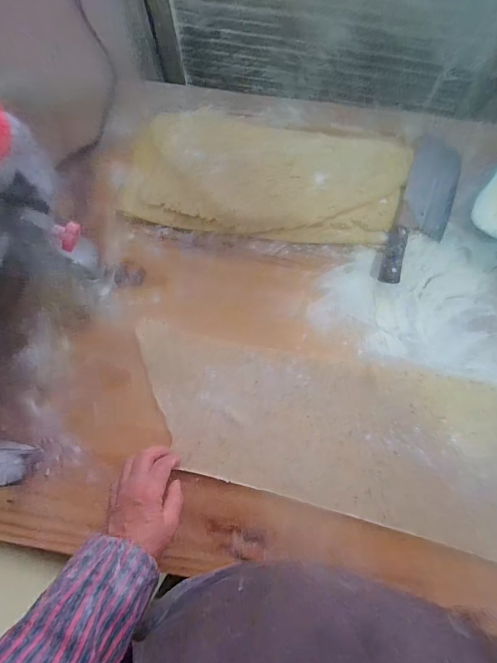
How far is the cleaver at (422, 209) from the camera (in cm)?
55.4
